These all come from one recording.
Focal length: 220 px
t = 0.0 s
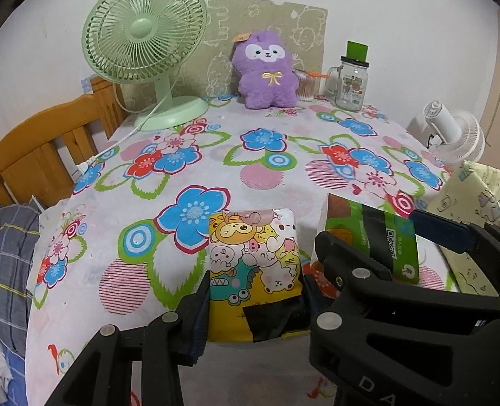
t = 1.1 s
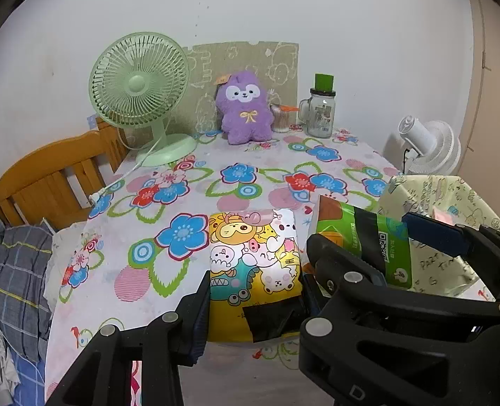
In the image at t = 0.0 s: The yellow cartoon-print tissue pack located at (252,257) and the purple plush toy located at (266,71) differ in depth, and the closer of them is the yellow cartoon-print tissue pack.
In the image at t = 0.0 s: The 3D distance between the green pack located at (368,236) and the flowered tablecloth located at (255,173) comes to 18 cm.
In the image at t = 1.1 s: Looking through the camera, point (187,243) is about 30 cm away.
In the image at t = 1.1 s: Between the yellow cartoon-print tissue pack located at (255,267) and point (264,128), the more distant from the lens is point (264,128).
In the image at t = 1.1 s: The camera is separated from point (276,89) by 62 cm.
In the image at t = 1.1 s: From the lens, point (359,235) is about 12 cm away.
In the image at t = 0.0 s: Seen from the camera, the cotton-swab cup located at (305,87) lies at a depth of 49 cm.
